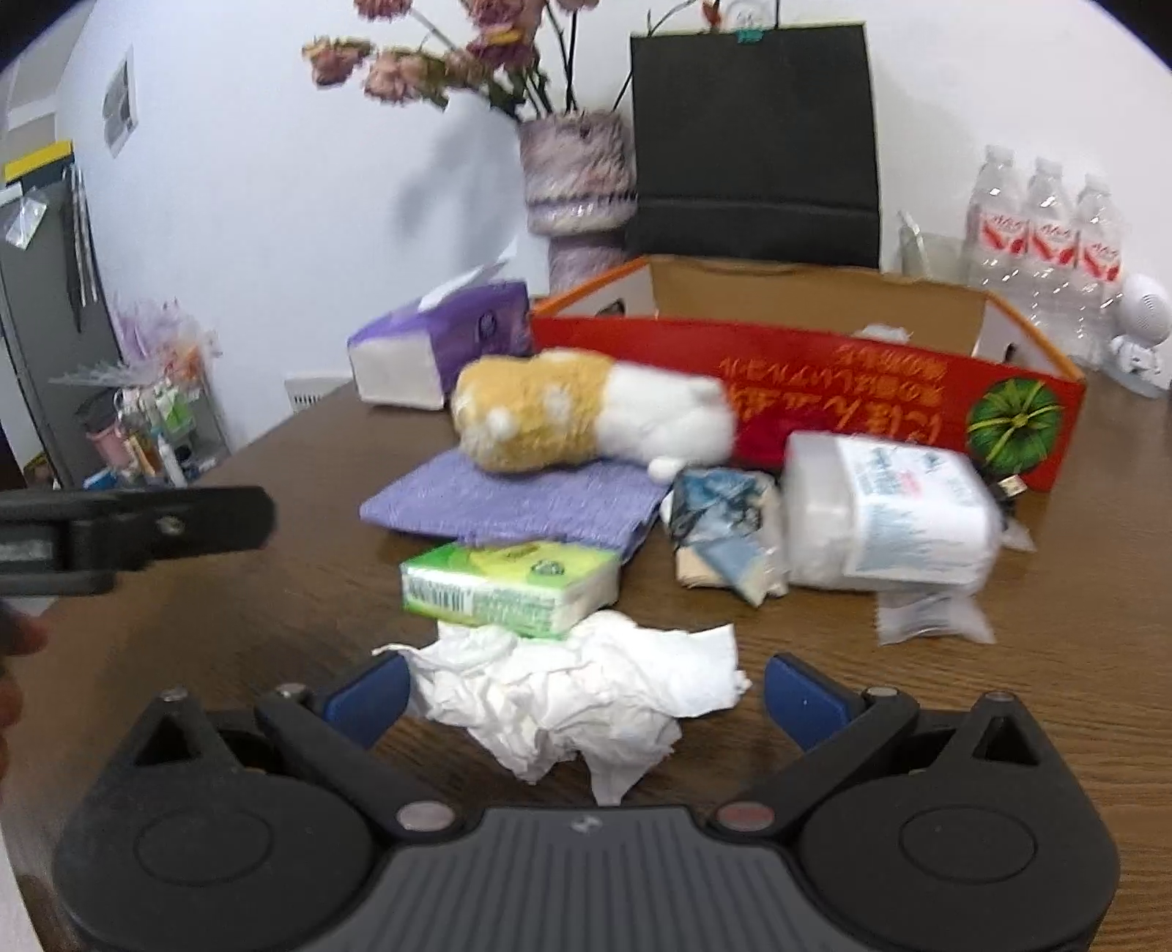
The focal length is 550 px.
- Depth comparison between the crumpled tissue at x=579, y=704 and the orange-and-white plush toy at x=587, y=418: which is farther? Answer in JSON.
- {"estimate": "orange-and-white plush toy"}
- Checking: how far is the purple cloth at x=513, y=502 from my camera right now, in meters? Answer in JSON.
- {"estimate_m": 0.244}
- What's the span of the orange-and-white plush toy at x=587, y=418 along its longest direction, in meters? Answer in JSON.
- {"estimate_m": 0.132}
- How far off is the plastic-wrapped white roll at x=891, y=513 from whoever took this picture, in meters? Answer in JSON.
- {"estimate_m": 0.166}
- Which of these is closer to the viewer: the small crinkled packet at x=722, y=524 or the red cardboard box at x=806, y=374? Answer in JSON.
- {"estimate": "small crinkled packet"}
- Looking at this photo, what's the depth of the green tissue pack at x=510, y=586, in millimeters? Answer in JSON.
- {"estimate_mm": 168}
